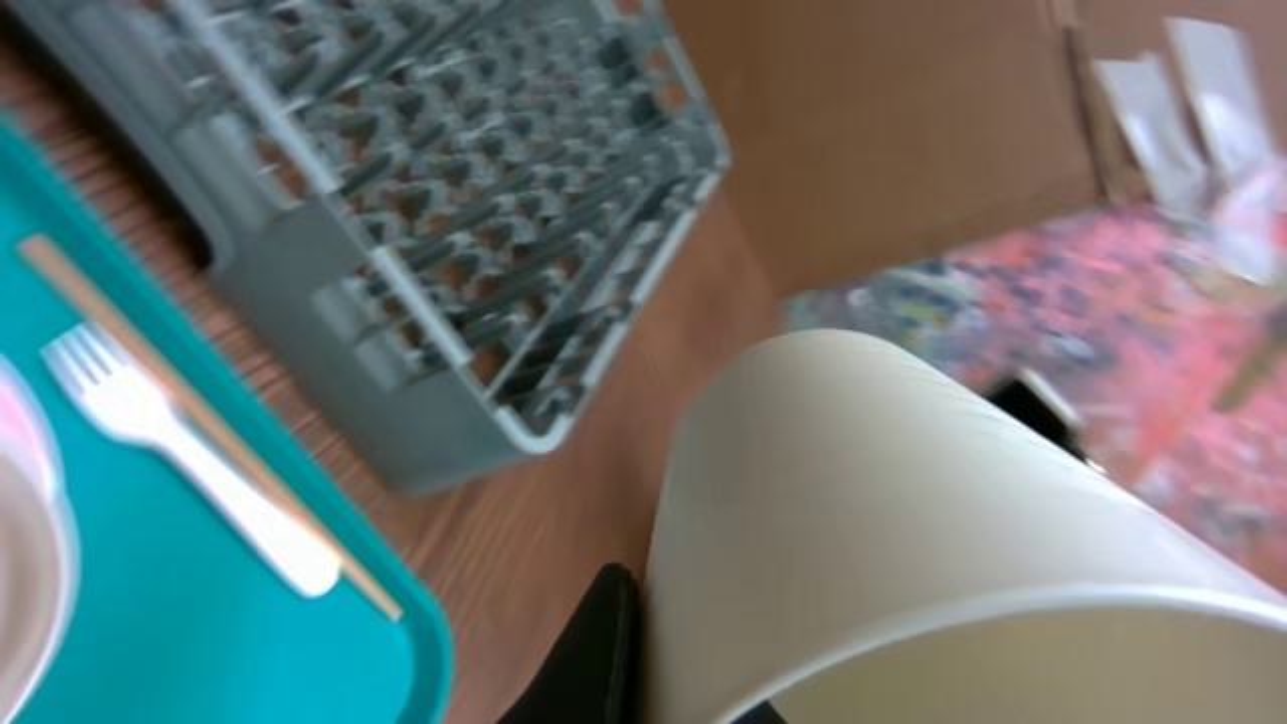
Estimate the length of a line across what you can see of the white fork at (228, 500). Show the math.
True size ≈ 15.8 cm
Edges: (57, 338), (324, 592)
Size in pixels = √((324 - 57)² + (592 - 338)²) = 369 px
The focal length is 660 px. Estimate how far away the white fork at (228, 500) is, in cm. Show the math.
Depth = focal length · true size / size in pixels = 660 · 15.8 / 369 = 28.3 cm
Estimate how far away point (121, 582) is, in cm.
26.2
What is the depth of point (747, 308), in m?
0.898
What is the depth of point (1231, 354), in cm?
87.5
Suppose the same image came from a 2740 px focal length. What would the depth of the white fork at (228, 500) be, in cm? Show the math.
Depth = focal length · true size / size in pixels = 2740 · 15.8 / 369 = 117.3 cm
